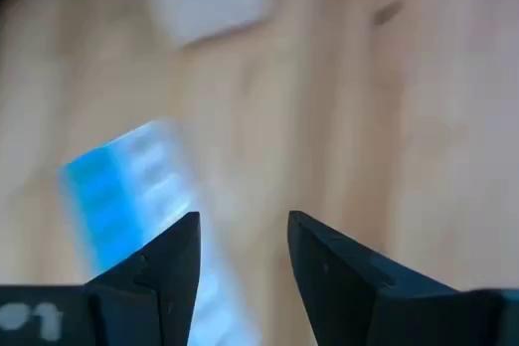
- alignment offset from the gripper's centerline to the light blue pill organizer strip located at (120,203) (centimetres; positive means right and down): -8.4, 5.2
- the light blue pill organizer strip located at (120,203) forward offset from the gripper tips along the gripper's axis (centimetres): 12.6
